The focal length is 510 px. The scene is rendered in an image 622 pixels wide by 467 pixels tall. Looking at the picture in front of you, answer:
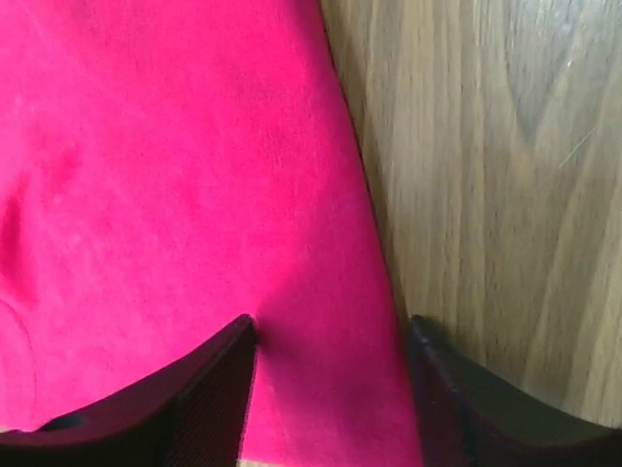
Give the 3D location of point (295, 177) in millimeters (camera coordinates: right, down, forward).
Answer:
(-4, -16, 154)

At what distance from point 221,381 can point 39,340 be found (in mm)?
179

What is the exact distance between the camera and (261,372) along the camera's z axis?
16.9cm

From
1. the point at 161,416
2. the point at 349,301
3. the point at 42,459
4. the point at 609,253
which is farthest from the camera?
the point at 349,301

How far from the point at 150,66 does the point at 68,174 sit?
65mm

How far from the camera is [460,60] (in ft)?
0.423

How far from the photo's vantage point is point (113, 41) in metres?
0.181

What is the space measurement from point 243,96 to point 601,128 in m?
0.099

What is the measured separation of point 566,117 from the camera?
0.385 feet

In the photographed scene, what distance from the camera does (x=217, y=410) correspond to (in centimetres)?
10.3

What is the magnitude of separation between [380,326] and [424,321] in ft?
0.056

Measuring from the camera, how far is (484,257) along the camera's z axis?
13.5 cm

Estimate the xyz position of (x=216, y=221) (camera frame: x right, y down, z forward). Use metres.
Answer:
(-0.031, -0.004, 0.172)

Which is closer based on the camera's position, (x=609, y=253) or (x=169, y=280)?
(x=609, y=253)

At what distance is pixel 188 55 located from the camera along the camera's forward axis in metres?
0.166

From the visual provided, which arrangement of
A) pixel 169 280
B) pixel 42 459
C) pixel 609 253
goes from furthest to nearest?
pixel 169 280 > pixel 609 253 > pixel 42 459

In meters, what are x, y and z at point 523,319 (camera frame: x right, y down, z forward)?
(0.057, 0.023, 0.132)

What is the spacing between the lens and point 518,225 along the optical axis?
128 mm

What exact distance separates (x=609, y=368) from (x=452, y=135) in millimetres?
72

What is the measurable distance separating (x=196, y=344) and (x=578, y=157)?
139 mm

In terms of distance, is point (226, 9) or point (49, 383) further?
point (49, 383)

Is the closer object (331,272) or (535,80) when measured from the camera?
(535,80)

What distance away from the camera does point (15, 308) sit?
0.814ft
